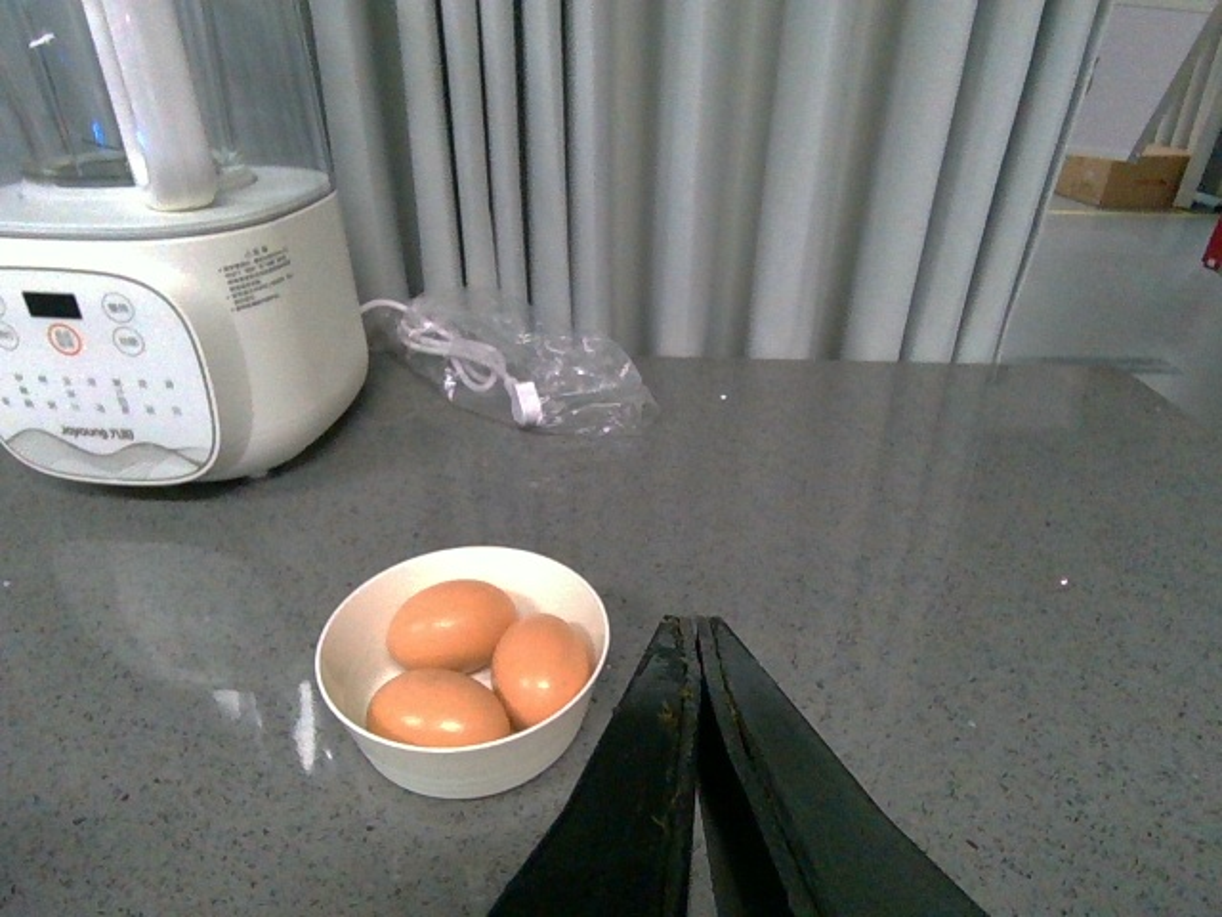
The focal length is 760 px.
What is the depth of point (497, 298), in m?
0.660
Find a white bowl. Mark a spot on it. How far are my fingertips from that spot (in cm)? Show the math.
Where the fingertips would meet: at (671, 638), depth ≈ 10.0 cm
White bowl: at (354, 663), depth ≈ 32.3 cm
Ahead = object depth - fingertip depth = 32.3 - 10.0 = 22.3 cm
Right of the fingertips ≈ -11.8 cm
Down from the fingertips ≈ 6.1 cm
Straight-line distance = sqrt(ahead^2 + right^2 + down^2) = sqrt(22.3^2 + (-11.8)^2 + 6.1^2) = 26.0 cm
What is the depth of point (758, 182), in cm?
65.9
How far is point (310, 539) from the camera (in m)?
0.451
